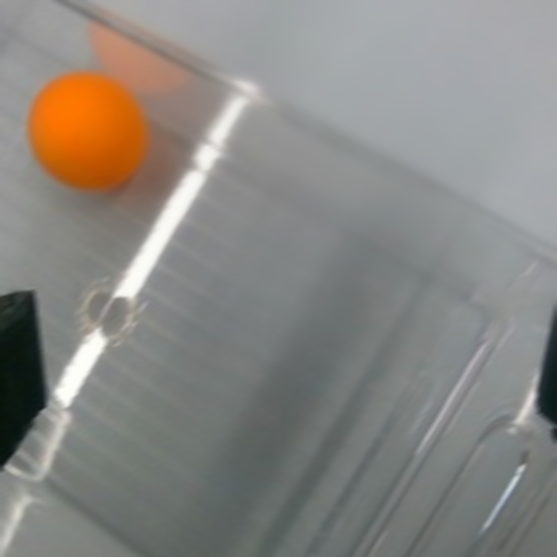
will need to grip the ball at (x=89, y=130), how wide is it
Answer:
4.1 cm
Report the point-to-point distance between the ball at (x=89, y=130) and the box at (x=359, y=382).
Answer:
12.9 cm
